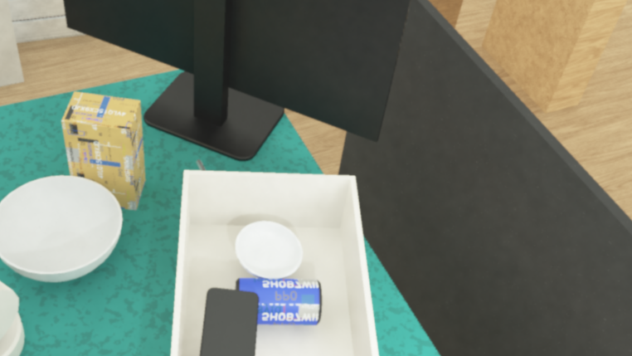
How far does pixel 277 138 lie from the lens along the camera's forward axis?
1.426 m

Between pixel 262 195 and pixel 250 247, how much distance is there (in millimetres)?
84

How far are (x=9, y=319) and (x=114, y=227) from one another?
225 mm

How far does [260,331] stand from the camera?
1.143 metres

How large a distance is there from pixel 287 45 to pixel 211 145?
0.775 feet

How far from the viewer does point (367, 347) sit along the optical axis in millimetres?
1038

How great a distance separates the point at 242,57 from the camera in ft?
4.340

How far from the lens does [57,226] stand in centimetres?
122.6

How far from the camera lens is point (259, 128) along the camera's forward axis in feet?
4.675

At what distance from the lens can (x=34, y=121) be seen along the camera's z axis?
1386mm

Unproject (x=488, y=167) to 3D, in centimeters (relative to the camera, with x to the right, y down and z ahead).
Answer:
(30.7, -1.9, 141.6)

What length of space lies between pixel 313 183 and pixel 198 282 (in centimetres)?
22.9

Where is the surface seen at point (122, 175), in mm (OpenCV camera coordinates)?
(-299, -4, 1216)

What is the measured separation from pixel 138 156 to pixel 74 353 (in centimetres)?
31.7

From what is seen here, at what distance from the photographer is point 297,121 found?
2703mm

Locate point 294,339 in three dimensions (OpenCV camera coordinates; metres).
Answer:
(-0.031, 0.234, 1.140)

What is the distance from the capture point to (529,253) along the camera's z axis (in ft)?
4.486
